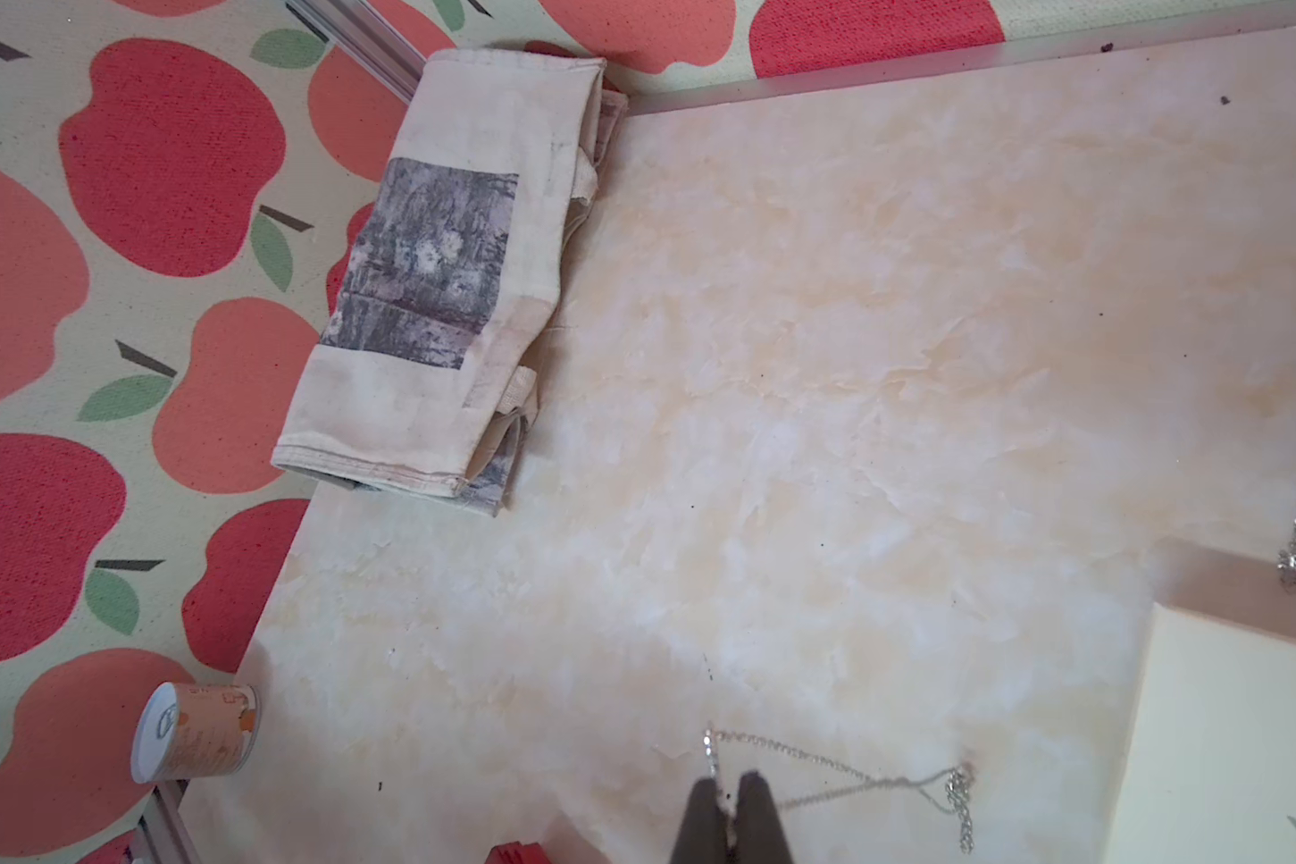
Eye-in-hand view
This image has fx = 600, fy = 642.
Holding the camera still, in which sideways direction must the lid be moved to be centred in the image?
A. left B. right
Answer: B.
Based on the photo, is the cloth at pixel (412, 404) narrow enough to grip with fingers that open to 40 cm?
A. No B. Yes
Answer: B.
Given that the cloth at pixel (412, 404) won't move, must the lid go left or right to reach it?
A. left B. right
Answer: B.
